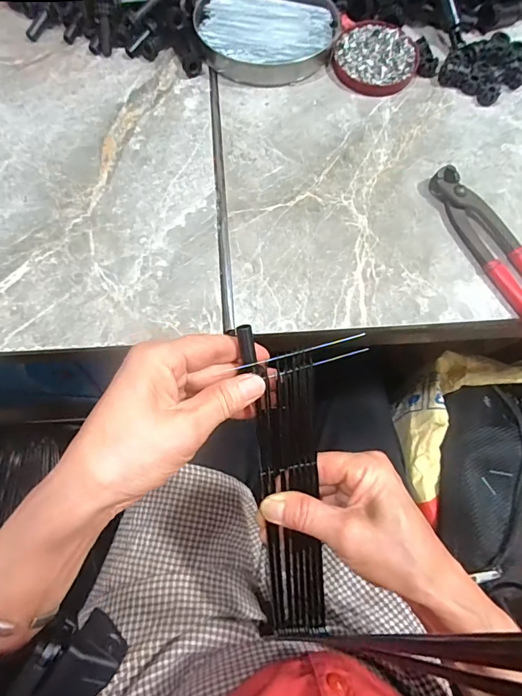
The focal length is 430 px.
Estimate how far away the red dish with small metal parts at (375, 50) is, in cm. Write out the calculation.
Opposite edges: (333, 50), (417, 68)
Actual size ≈ 8.5 cm
Apparent size = sqrt((417 - 333)^2 + (68 - 50)^2) = 86 px
Distance from the camera = focal length * actual size / apparent size = 430 * 8.5 / 86 = 42.5 cm
